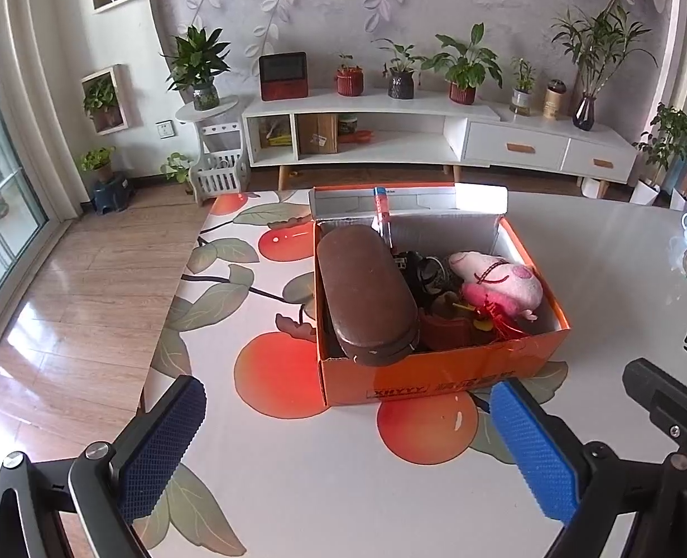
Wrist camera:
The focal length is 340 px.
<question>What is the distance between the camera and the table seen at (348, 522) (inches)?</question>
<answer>Maybe 9.4 inches.</answer>
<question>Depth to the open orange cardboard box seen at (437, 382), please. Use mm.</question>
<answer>Somewhere near 290 millimeters.</answer>
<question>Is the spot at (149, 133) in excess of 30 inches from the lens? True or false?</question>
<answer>True.</answer>
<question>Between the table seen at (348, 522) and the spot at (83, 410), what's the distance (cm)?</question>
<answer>I get 98.4 centimeters.</answer>
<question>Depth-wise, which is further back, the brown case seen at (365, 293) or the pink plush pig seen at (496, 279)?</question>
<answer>Farther: the pink plush pig</answer>
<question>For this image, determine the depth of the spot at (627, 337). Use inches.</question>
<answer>The camera is 13.6 inches from the spot at (627, 337).</answer>
